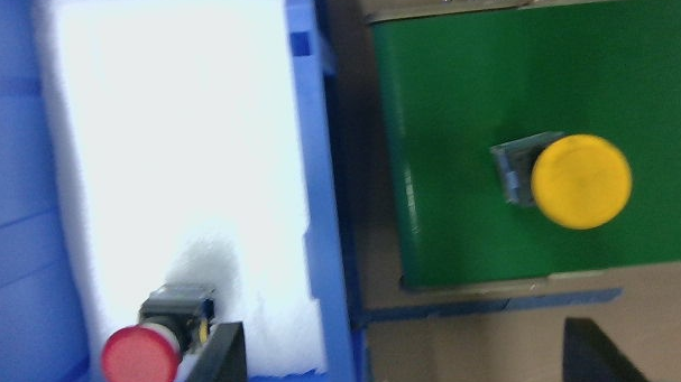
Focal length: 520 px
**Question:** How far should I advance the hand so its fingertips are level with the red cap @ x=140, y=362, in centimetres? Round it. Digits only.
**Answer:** 9

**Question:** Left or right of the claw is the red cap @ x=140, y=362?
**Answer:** left

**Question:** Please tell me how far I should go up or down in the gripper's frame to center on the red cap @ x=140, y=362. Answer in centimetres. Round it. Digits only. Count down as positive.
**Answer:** 6

